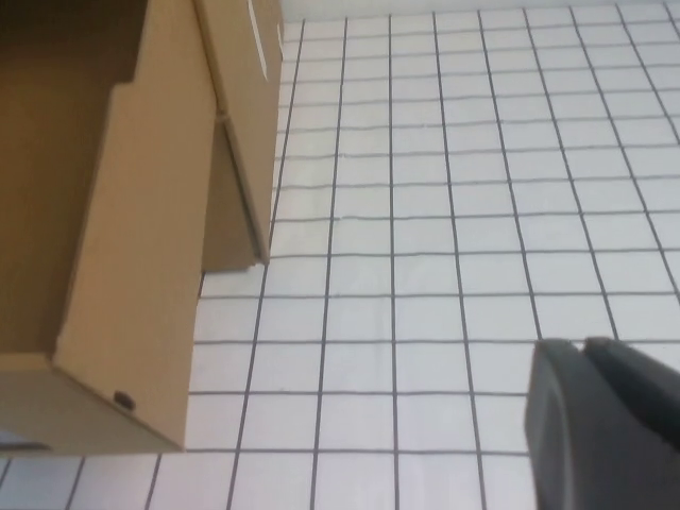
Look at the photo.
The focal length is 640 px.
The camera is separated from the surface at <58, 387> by 7.4 in.
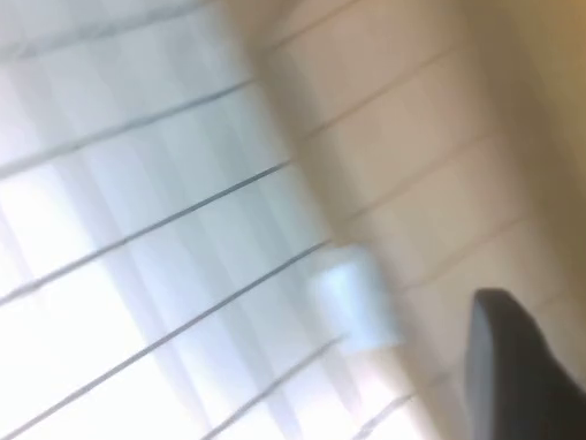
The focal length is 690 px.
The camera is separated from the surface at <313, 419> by 14.8 in.
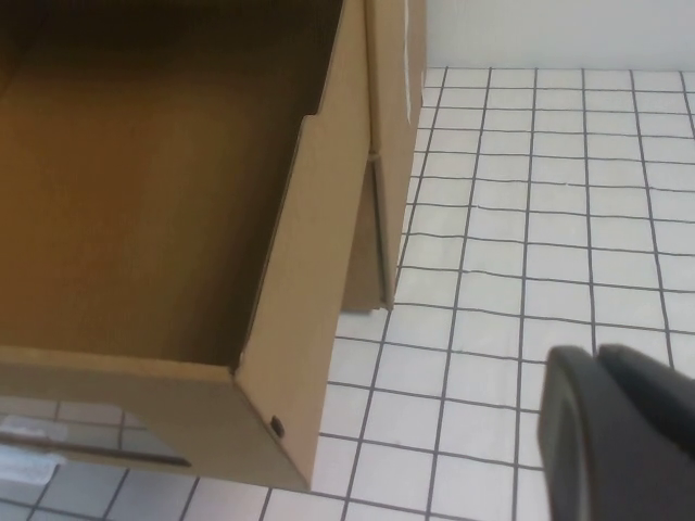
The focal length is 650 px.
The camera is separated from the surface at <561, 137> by 25.1 in.
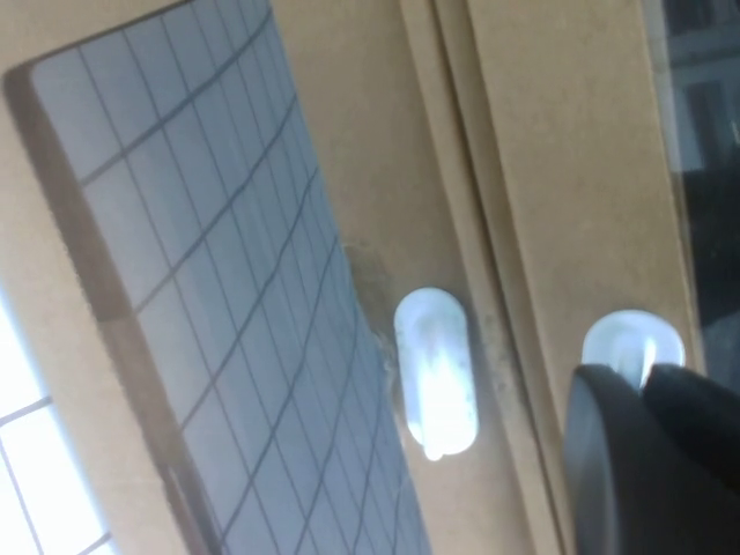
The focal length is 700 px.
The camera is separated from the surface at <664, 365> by 4.5 in.
